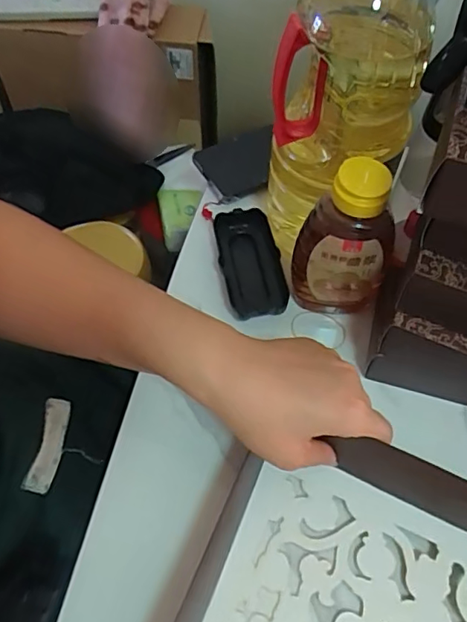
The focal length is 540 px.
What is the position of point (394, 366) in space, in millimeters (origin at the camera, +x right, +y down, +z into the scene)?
(126, 42, 421)

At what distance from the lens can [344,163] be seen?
36.6 cm

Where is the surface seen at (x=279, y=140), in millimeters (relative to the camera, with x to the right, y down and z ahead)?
(37, -138, 418)

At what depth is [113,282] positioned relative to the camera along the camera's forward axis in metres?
0.34

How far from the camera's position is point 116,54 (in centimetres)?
60.9

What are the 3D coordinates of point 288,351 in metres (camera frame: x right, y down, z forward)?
(0.036, 0.025, 0.350)

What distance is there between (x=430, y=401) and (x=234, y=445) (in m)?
0.16

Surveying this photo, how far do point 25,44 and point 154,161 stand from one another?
201mm

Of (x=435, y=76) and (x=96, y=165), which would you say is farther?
(x=96, y=165)

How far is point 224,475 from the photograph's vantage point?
0.41 m

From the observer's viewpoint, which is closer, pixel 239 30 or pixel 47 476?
pixel 47 476

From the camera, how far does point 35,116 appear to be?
63.3 centimetres

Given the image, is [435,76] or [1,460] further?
[1,460]

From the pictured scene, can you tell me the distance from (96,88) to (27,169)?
140 millimetres

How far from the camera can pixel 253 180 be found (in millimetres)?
525

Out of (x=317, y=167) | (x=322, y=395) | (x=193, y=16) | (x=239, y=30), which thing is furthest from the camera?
(x=239, y=30)

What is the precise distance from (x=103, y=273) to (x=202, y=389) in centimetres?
10.0

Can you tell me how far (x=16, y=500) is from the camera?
40.4 centimetres

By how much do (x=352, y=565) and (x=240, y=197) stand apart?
0.33 m

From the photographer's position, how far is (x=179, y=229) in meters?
0.64

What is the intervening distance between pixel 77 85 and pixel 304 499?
54.2cm

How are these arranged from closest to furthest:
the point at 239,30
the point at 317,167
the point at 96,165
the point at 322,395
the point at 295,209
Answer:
1. the point at 322,395
2. the point at 317,167
3. the point at 295,209
4. the point at 96,165
5. the point at 239,30

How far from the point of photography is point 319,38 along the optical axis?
342 mm
